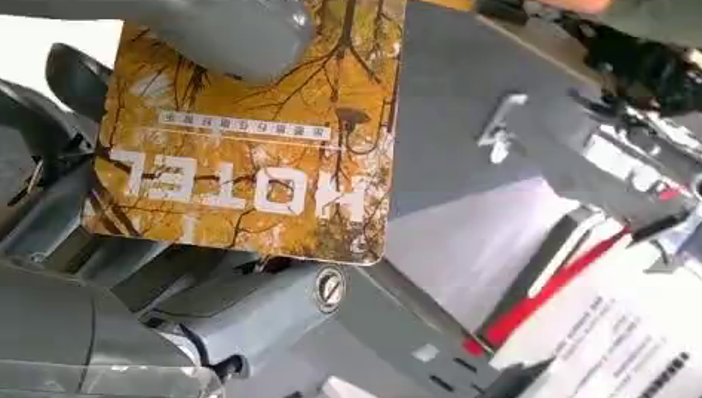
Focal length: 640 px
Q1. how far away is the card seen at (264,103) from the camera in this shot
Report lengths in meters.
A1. around 0.1 metres

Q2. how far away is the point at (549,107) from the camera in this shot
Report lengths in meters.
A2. around 3.7 metres

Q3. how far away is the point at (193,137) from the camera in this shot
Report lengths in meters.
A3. around 0.1 metres

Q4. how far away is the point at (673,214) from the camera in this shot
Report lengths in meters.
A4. around 3.3 metres

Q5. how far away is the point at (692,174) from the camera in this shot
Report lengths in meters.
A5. around 2.0 metres

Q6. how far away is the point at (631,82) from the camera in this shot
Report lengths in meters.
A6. around 1.9 metres

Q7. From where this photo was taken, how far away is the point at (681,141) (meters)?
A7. around 2.1 metres

